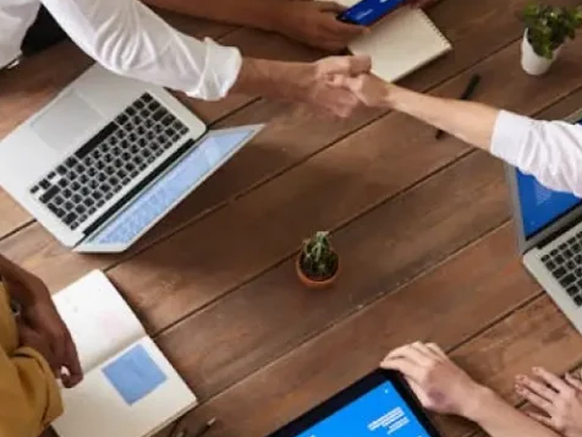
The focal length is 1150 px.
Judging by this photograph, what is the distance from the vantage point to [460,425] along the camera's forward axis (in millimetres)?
1923

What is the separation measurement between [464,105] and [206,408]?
0.70m

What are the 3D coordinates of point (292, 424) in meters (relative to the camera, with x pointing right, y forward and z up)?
(0.00, 1.91, -0.34)

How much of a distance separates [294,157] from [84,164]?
1.24 ft

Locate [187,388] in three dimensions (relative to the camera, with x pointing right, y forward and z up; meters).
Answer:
(-0.17, 1.94, -0.28)

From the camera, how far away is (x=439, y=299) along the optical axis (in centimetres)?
201

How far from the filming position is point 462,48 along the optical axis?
7.27ft

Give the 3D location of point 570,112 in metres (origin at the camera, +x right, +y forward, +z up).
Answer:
(0.53, 2.16, 0.20)

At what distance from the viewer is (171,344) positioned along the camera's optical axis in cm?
198

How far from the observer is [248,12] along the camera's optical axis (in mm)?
2199

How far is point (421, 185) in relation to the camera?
210 centimetres

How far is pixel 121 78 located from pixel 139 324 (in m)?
0.47

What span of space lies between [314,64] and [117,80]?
1.21 feet

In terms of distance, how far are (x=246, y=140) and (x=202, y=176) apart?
4.3 inches

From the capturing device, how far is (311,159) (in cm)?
212

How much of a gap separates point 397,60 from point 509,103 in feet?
0.74

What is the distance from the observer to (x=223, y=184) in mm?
2103

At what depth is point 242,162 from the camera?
2122 millimetres
